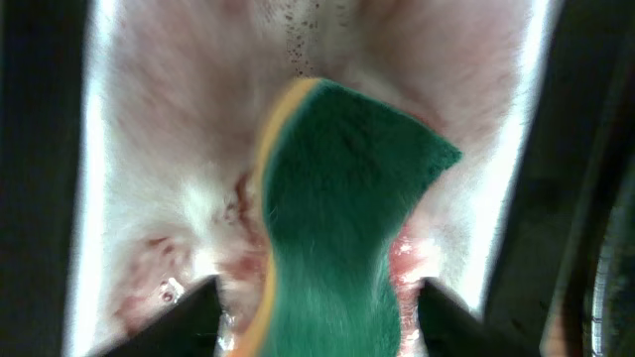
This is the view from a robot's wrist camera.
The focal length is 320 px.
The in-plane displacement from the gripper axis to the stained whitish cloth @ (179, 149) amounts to 5.3 cm to the left and 2.8 cm up.
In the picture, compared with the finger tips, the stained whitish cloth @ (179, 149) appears higher.
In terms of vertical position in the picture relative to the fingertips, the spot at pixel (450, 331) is further down.
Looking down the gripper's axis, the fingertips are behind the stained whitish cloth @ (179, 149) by 4.5 cm.
